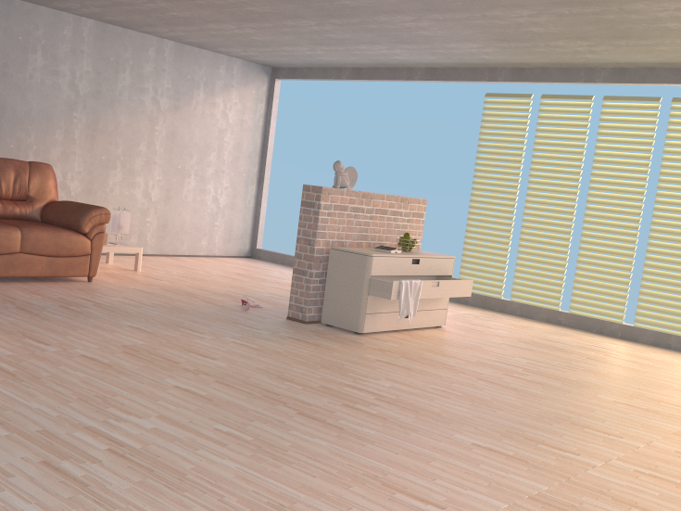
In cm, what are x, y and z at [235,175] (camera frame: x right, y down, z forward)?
(-133, -101, 1043)

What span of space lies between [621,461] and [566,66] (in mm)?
5116

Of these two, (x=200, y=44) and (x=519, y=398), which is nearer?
(x=519, y=398)

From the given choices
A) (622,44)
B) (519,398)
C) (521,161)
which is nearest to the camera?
(519,398)

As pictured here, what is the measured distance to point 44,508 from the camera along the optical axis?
96.8 inches

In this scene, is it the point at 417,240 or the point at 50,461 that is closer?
the point at 50,461

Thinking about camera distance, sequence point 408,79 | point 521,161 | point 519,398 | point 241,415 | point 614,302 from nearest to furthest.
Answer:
point 241,415 < point 519,398 < point 614,302 < point 521,161 < point 408,79

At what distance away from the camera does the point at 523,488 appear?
3.20m

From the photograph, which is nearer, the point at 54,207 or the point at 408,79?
the point at 54,207

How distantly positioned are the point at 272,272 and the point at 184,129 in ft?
6.53

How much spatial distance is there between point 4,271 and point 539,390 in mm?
4152

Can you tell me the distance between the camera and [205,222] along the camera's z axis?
10.2 m

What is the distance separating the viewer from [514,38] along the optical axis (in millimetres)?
6959

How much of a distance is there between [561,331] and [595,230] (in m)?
1.03

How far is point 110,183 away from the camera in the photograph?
9040 millimetres

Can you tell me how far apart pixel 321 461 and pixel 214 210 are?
7.32 metres

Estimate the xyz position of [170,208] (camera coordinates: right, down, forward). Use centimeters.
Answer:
(-202, -56, 971)

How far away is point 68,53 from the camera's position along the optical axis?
8.44 meters

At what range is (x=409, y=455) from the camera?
342 centimetres

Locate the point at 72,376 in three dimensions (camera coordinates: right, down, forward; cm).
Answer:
(-131, 59, 397)

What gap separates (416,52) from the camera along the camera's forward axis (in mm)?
8203

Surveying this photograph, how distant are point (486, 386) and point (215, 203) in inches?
237

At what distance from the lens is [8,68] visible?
798cm
